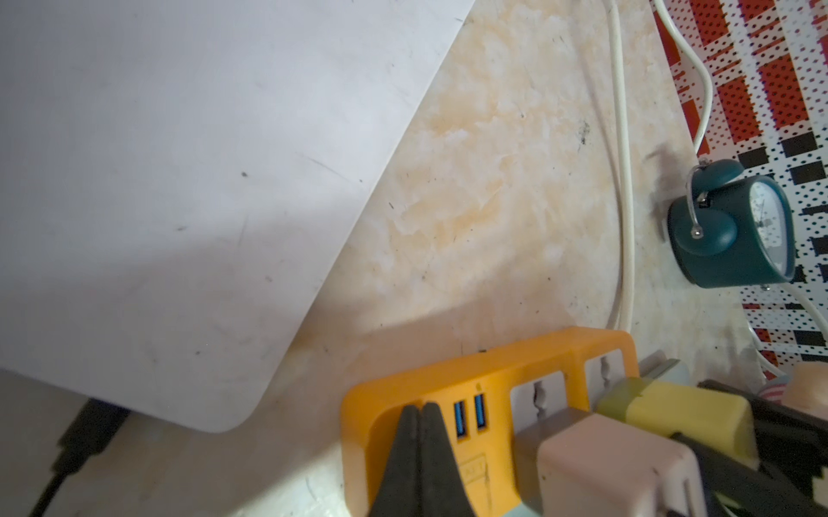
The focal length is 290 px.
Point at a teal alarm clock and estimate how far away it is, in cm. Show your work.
Pixel: (731, 221)
Edge pixels: (726, 159), (734, 285)
Apparent size = √((734 - 726)² + (285 - 159)²) = 126 px
Real size ≈ 9.8 cm
Distance from the camera = focal length · real size / apparent size = 290 · 9.8 / 126 = 22.6 cm
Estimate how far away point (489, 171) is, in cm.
16.9
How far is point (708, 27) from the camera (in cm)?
33.8
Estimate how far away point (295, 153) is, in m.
0.105
